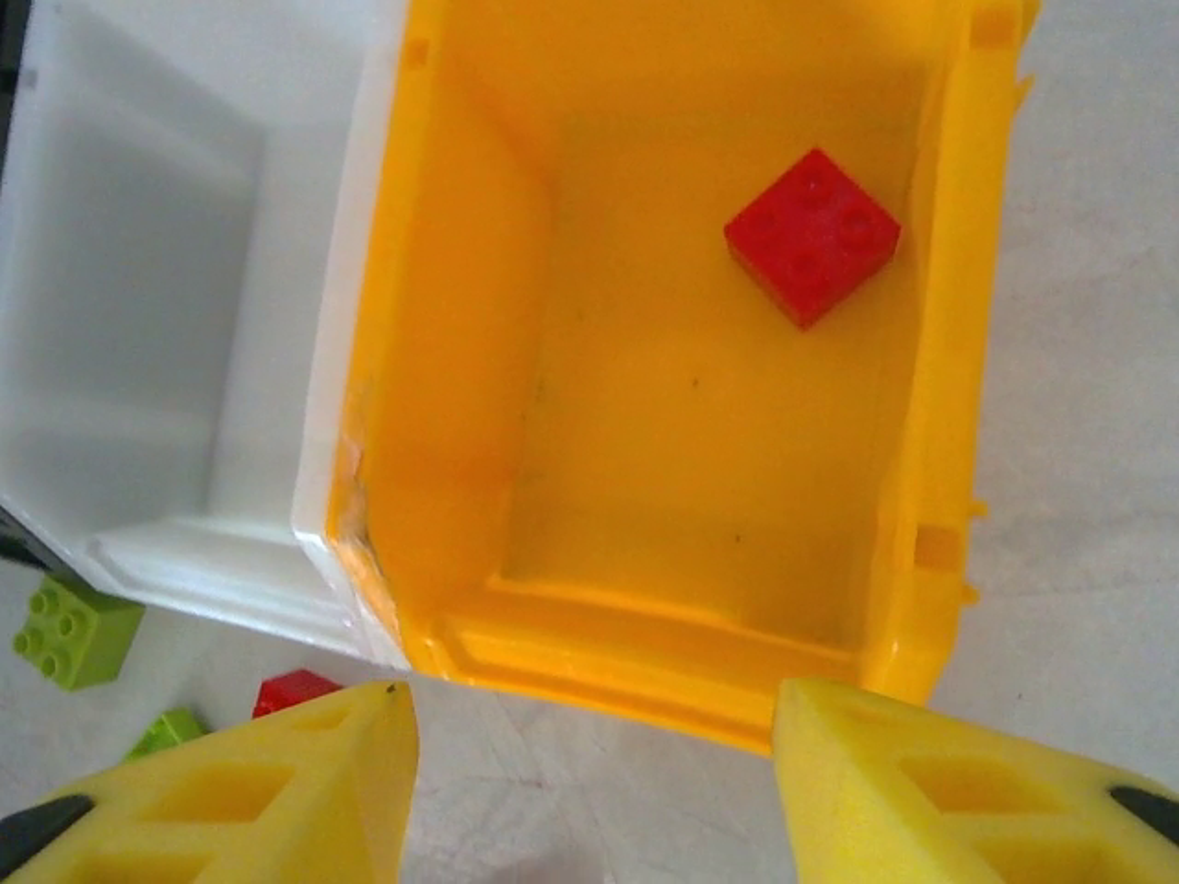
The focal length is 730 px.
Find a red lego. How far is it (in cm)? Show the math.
Pixel: (813, 238)
Edges: (761, 283), (865, 192)
Span in pixels = sqrt((865 - 761)^2 + (283 - 192)^2) = 138 px
True span ≈ 3.4 cm
Distance = focal length * true span / span in pixels = 730 * 3.4 / 138 = 18.0 cm
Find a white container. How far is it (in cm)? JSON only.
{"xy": [198, 142], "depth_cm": 23.7}
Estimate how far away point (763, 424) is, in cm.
20.1
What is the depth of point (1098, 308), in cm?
18.0
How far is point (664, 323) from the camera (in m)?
0.211
